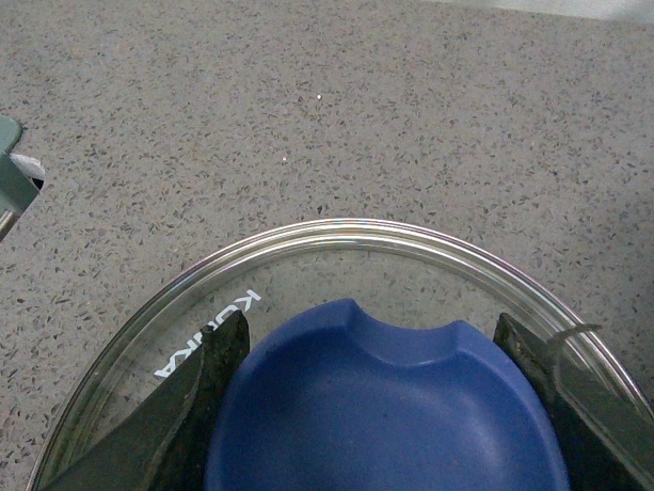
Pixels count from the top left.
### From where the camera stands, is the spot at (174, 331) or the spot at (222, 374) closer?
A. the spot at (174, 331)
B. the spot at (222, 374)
B. the spot at (222, 374)

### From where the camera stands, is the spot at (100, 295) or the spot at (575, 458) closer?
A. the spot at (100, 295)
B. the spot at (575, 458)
B. the spot at (575, 458)

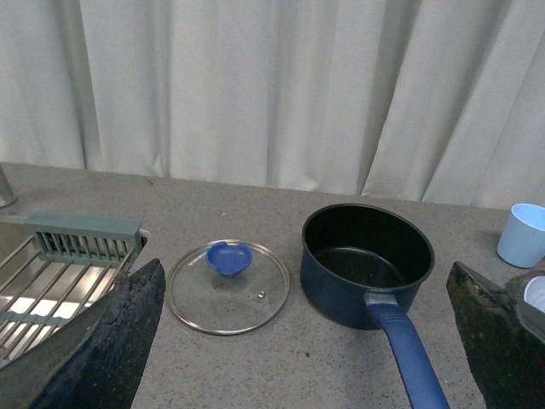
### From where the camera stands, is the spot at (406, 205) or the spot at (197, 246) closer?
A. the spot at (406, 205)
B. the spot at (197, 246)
B. the spot at (197, 246)

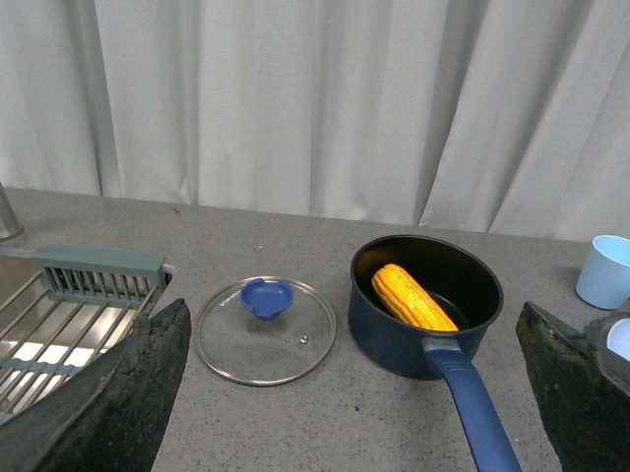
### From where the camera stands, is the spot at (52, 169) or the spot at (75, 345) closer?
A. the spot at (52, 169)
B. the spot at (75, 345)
B. the spot at (75, 345)

